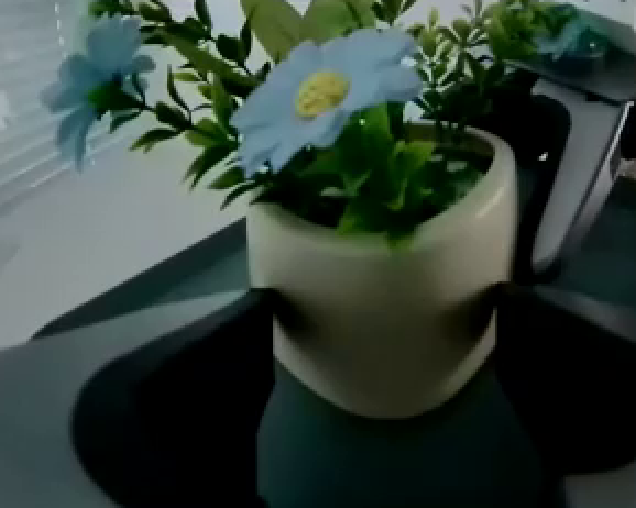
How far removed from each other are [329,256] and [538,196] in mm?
93

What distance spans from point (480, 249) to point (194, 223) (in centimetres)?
25.4

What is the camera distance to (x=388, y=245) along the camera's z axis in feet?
0.257

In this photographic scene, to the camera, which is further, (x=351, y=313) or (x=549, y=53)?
(x=549, y=53)

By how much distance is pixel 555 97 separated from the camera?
0.117m

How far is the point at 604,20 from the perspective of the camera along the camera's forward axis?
81 millimetres

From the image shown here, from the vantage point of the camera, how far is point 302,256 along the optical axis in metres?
0.088

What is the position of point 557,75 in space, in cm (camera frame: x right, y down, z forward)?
(11.5, -7.9, 11.5)

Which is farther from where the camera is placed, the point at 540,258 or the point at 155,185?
the point at 155,185

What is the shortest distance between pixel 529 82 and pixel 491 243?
11.1 centimetres

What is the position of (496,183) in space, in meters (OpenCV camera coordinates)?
(0.050, -0.018, 0.084)

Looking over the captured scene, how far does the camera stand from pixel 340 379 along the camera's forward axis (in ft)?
0.356

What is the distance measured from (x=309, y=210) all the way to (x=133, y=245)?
0.774 feet

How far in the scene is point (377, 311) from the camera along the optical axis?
0.087m

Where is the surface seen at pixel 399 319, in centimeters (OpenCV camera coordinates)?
(2.0, 1.8, 8.8)

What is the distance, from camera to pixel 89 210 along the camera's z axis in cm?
34.0

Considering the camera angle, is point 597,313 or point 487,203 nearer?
point 597,313

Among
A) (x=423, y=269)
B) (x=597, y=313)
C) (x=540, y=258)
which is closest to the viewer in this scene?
(x=597, y=313)

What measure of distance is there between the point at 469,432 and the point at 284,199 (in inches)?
4.23

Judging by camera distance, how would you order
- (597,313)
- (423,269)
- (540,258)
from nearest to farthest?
(597,313) → (423,269) → (540,258)

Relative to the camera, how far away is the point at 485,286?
0.294 ft

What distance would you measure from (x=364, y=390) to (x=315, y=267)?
4.7 cm

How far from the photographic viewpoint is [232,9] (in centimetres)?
68.8
